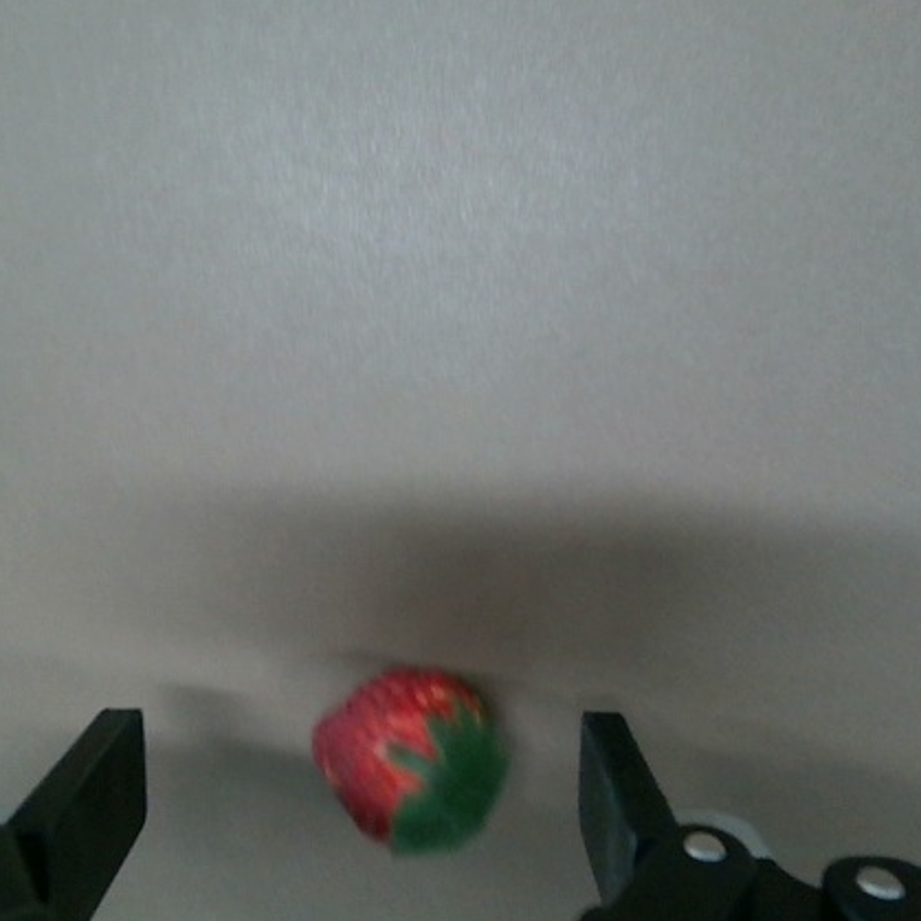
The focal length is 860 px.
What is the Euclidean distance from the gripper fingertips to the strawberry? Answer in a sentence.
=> The gap is 0.020 m.
